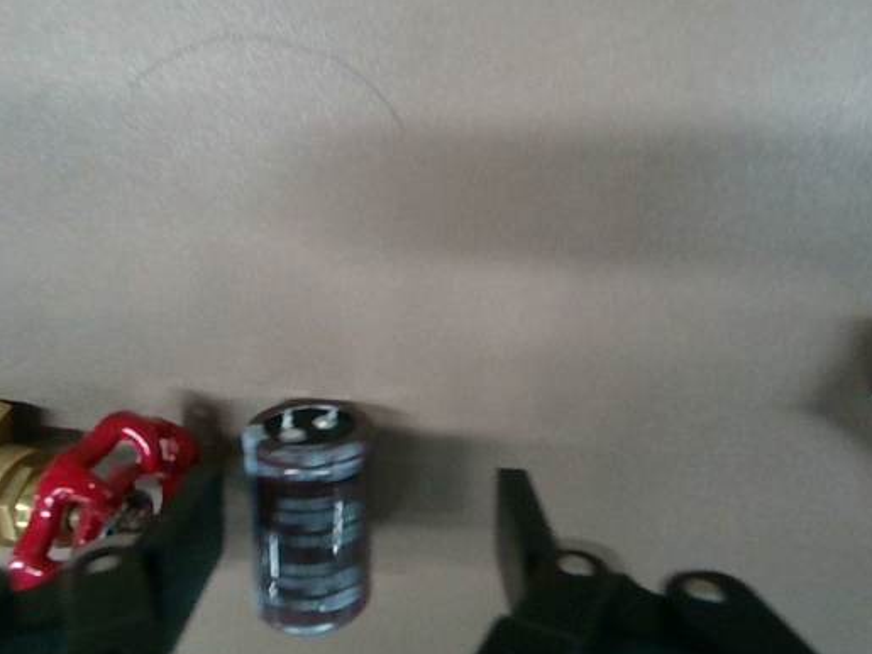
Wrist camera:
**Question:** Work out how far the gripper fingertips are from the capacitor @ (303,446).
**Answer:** 33mm

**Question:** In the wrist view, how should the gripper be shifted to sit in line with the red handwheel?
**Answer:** Left 57mm, up 22mm

